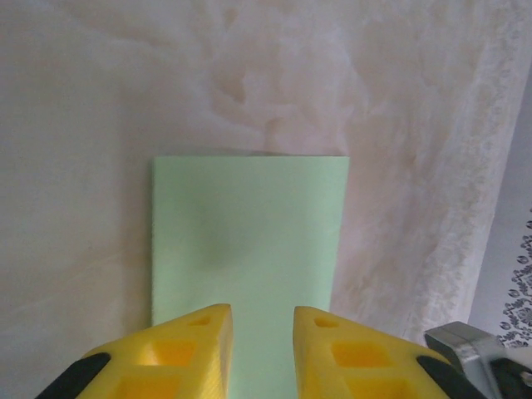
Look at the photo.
[INFO] TCP correction for the green paper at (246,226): 0.6 cm to the left, 1.6 cm up.
[INFO] the green paper distance along gripper axis: 2.7 cm.
